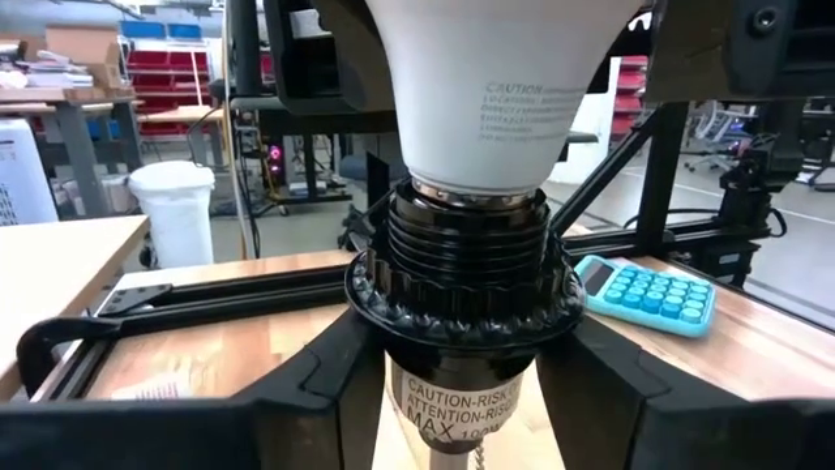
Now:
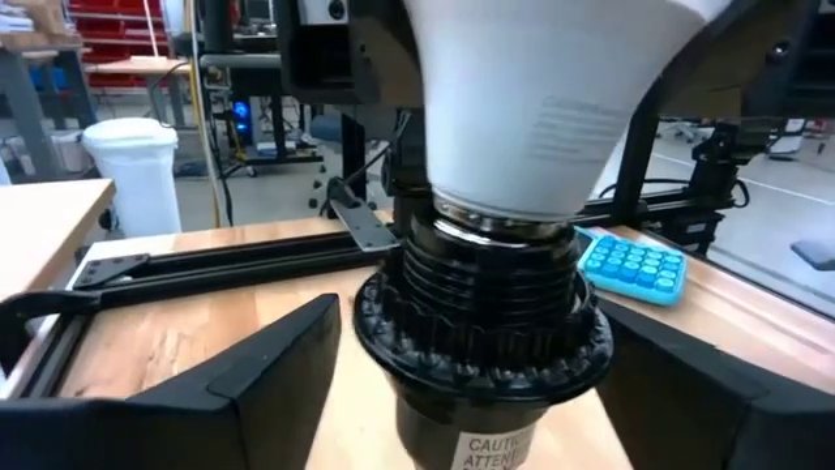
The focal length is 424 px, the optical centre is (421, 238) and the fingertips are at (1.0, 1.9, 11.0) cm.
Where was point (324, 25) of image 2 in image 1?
[314, 38]
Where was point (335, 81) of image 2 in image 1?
[327, 93]
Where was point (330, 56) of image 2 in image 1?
[321, 70]
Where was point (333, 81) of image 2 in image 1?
[325, 93]
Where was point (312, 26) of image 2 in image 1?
[304, 39]
